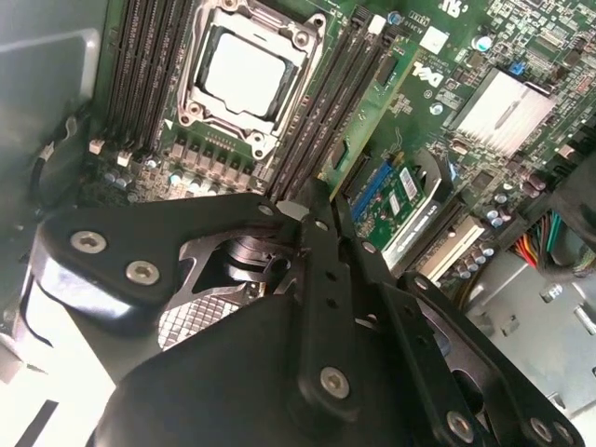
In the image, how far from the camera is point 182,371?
6.3cm

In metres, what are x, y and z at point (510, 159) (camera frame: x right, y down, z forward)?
(0.150, -0.043, 0.257)

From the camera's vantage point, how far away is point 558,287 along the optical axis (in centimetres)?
24.1

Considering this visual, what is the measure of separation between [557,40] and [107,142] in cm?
29.5

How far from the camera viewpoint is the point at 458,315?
115mm

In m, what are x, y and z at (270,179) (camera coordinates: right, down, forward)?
(-0.020, -0.031, 0.278)

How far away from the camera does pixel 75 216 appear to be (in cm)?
7.8

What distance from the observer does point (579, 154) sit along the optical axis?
239 mm

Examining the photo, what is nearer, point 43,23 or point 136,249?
point 136,249

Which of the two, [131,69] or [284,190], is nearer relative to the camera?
[131,69]

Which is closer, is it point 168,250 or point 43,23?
point 168,250

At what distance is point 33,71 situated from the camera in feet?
0.62

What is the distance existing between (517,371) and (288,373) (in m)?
0.07

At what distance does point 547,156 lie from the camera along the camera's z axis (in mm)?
254

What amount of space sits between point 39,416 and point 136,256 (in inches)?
65.42

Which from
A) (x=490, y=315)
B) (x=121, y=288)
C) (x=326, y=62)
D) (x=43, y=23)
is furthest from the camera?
(x=490, y=315)

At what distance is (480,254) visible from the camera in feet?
0.97

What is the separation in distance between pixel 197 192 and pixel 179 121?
0.182ft

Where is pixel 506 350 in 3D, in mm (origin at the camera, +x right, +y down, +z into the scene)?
(148, 92, 259)

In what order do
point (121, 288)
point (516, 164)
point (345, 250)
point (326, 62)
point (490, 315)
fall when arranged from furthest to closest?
1. point (490, 315)
2. point (516, 164)
3. point (326, 62)
4. point (345, 250)
5. point (121, 288)

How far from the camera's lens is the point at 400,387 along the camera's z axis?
0.08 m

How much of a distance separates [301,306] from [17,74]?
19.1cm

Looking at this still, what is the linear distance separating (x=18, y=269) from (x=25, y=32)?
13.2 centimetres
